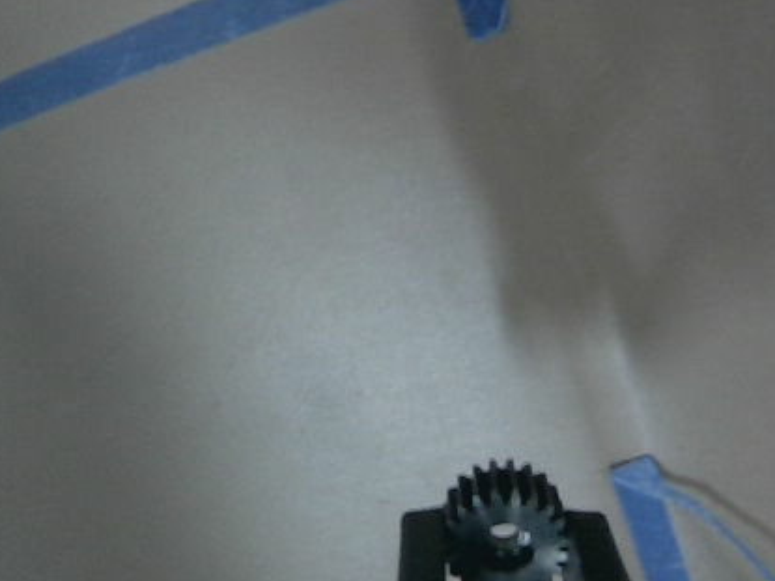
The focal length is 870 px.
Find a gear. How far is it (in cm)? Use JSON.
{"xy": [503, 514], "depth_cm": 14.6}
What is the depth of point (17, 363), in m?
0.22
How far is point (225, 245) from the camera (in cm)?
20.0
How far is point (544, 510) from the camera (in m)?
0.15
